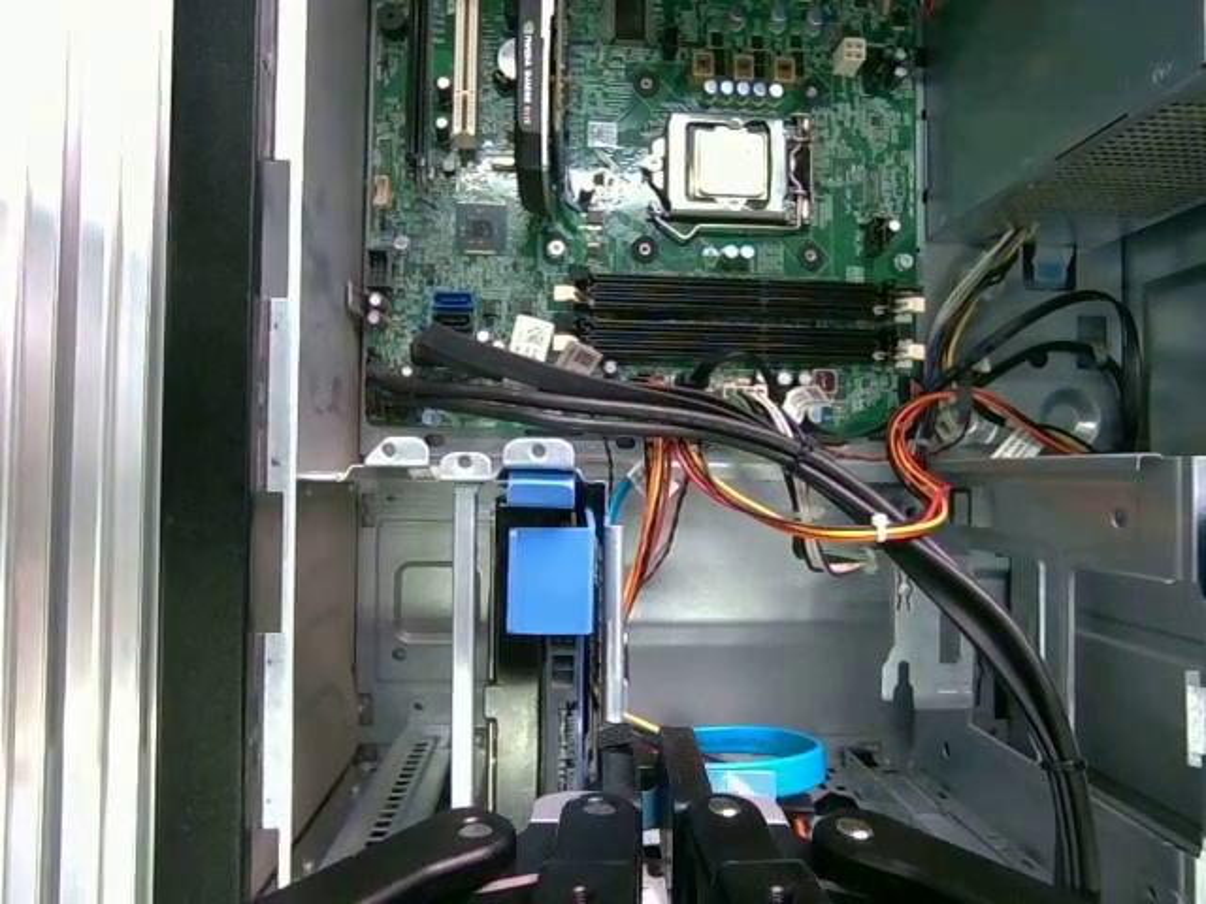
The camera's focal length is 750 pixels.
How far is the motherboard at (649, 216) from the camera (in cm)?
33.8
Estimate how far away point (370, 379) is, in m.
0.301
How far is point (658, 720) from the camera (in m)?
0.343
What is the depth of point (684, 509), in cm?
34.6
